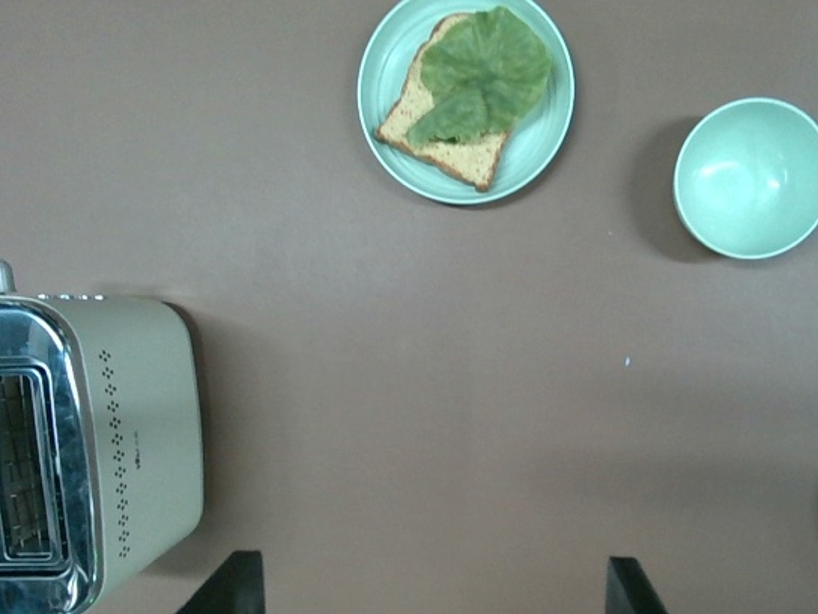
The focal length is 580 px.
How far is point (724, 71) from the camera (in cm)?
54.0
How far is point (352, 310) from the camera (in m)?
0.581
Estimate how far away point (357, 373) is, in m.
0.588
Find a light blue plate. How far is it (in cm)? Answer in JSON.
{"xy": [409, 23], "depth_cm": 53.9}
